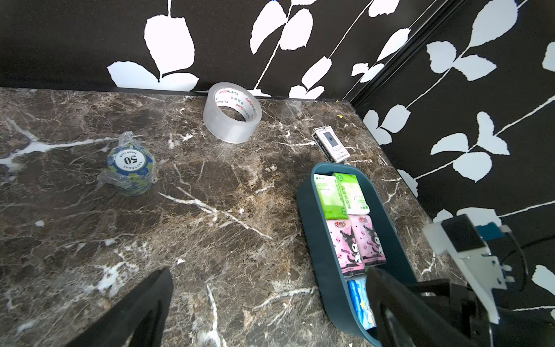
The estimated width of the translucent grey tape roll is 9.0 centimetres.
